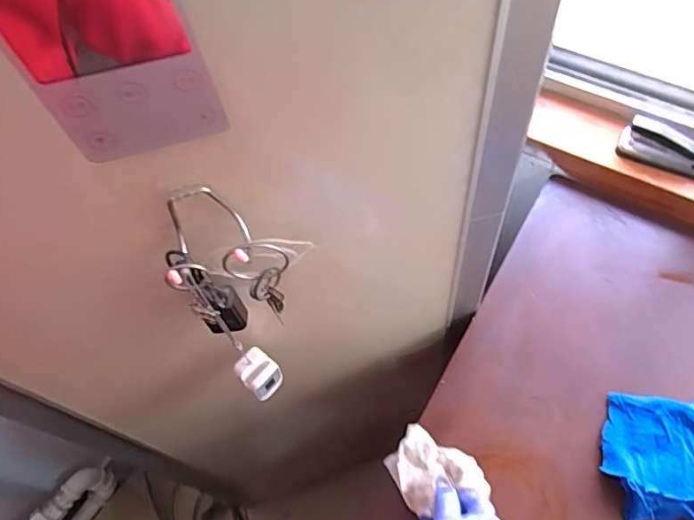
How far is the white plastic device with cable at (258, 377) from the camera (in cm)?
49.2
